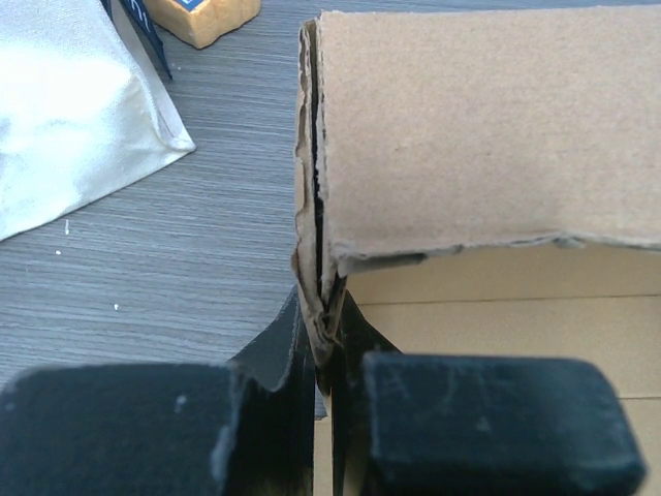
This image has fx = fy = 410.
Can you tell how far the spot at x=528, y=115 is from the camera?

Approx. 3.5 inches.

Which has the larger distance to the camera, the spot at x=622, y=125 or the spot at x=447, y=321?

The spot at x=447, y=321.

What is the true 3D distance from the spot at x=599, y=80 to the spot at x=528, y=115?

Approx. 0.8 inches.

Tell me how far into the scene the spot at x=171, y=58 sits, measured from the camera.

Approx. 12.3 inches.

Estimate the true distance between the spot at x=447, y=321 and the spot at x=632, y=318.

Approx. 4.3 inches.

Please compute the straight-line distance between the spot at x=171, y=58 and the spot at x=622, y=125.

Approx. 12.5 inches.

